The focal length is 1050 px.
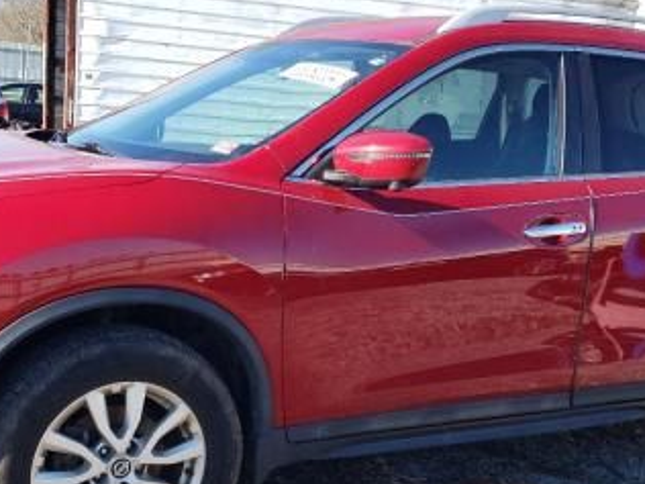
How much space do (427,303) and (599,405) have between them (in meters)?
0.97

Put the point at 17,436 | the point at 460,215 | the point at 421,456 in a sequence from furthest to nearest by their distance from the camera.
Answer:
the point at 421,456 → the point at 460,215 → the point at 17,436

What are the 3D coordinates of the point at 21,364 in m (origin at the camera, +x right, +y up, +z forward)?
(-0.84, -0.34, 2.90)

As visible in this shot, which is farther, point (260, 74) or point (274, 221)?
point (260, 74)

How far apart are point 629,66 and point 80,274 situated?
235 cm

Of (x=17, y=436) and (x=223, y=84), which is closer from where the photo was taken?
(x=17, y=436)

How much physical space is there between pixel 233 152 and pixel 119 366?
81cm

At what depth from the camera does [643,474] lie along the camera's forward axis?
4.51 m

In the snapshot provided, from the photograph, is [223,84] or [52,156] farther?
[223,84]

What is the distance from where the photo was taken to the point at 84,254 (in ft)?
9.47

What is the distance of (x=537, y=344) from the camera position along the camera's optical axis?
147 inches

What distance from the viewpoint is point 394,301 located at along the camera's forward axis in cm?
337

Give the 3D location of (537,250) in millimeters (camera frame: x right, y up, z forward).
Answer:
(741, -30, 3649)

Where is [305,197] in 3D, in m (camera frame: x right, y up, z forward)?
(-0.05, 0.14, 3.26)

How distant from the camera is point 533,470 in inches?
173

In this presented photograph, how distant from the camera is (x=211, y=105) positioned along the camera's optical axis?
12.9 feet

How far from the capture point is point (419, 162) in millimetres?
3217

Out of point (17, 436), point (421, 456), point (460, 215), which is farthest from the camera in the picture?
point (421, 456)

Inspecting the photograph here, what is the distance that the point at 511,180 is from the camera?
12.1 feet

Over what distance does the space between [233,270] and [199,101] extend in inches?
43.6

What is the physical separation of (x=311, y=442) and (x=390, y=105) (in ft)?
3.72

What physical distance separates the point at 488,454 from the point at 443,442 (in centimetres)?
99

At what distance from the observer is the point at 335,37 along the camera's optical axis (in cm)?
405
